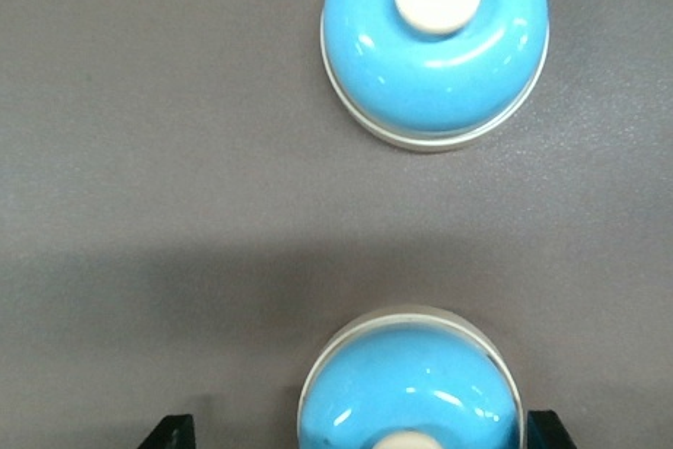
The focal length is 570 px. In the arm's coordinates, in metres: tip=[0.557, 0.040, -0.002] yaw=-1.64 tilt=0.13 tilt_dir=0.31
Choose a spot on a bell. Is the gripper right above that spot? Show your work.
Bell: at (410, 442)
Going straight down, the gripper lands at: (360, 423)
Error right in the picture ≈ 0.015 m
Error up in the picture ≈ 0.006 m (measured in the arm's xy plane; from this camera angle, the point appears below the landing spot)
Picture right, in the arm's axes = (cos(yaw), sin(yaw)) = (cos(-1.64), sin(-1.64)) = (-0.069, -0.998)
Picture up, in the arm's axes = (-sin(yaw), cos(yaw)) = (0.998, -0.069)
Move = error right × picture right + error up × picture up = 0.015 × (-0.069, -0.998) + 0.006 × (0.998, -0.069) = (0.005, -0.015) m
Goal = tip + move = (0.557, 0.040) + (0.005, -0.015) = (0.562, 0.025) m
Distance to move = √(0.005² + (-0.015)²) = 0.016 m
Lined up (within 0.02 m)? 0.016 < 0.02, so yes
